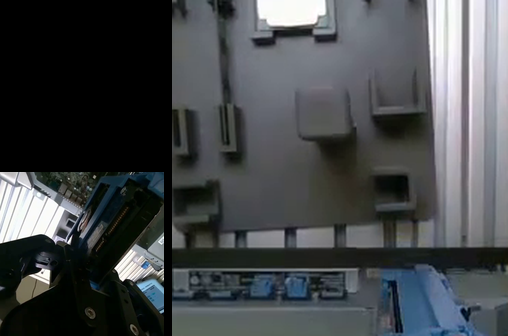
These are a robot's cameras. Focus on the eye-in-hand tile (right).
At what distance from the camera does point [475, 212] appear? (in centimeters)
46.2
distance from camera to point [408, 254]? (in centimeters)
44.8
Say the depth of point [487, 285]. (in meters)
0.352
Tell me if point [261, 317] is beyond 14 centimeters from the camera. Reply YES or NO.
YES
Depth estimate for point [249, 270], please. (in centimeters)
45.1
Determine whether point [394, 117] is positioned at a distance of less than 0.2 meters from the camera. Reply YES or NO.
NO
